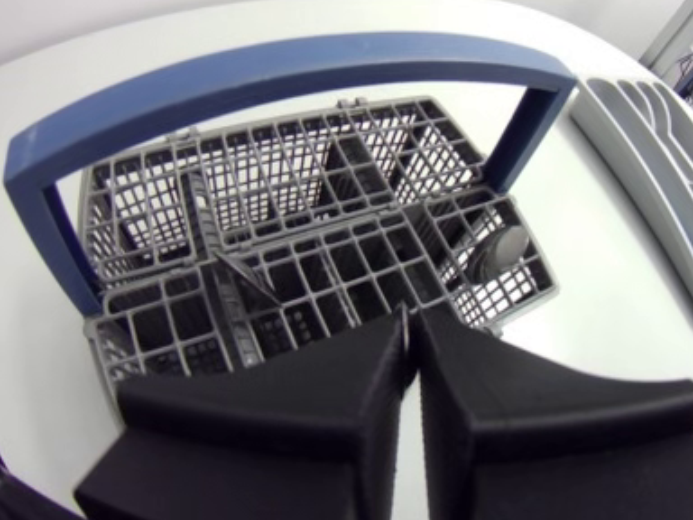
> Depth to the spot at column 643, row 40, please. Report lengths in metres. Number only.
0.940
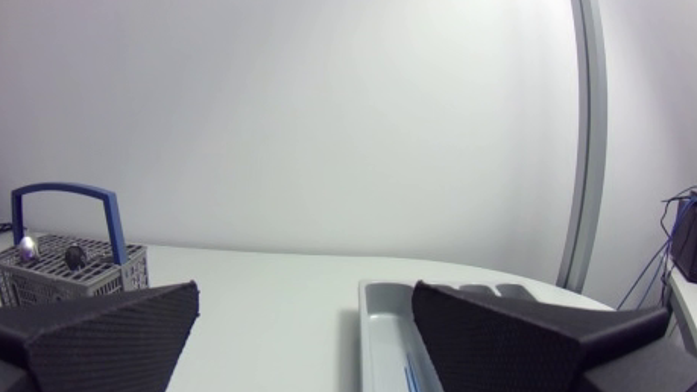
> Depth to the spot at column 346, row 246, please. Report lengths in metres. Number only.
0.835
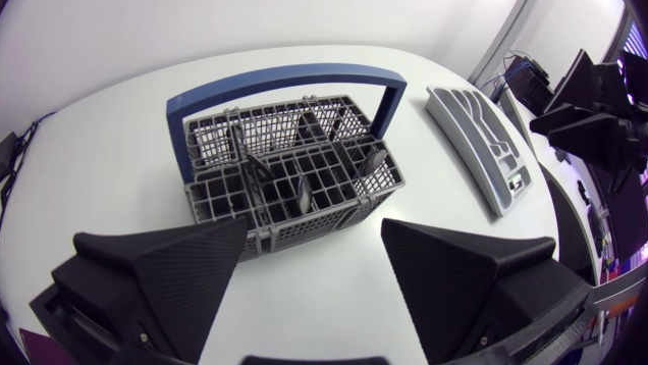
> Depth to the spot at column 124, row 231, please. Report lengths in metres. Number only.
0.243
